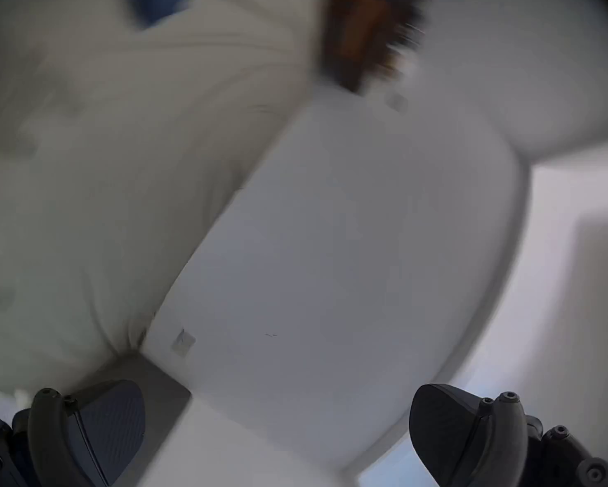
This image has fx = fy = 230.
Say the depth of the spot at pixel (285, 134). (in metres) Reply in plain English.
Maybe 1.24 meters.
How much more remote from the camera is the spot at pixel (382, 119) than the spot at pixel (191, 174) in metres? Reply in plain English.
Looks like 0.72 meters.
What is the distance between the camera and the spot at pixel (450, 108) in metres? Reply in plain English.
About 1.50 meters from the camera.
